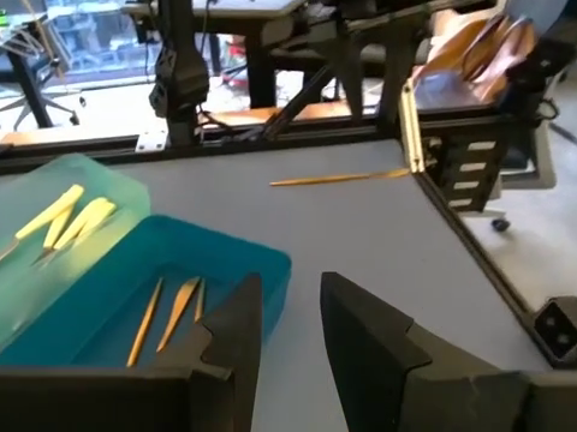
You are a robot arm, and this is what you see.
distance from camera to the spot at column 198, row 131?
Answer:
66.5 centimetres.
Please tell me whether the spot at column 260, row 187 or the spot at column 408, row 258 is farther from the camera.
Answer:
The spot at column 260, row 187.
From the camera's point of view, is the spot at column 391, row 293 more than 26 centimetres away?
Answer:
Yes.
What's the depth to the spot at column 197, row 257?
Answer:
44.4 centimetres.
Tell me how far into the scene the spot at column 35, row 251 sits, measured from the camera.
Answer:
47.5 centimetres.
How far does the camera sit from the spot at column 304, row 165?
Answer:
64.0 centimetres.
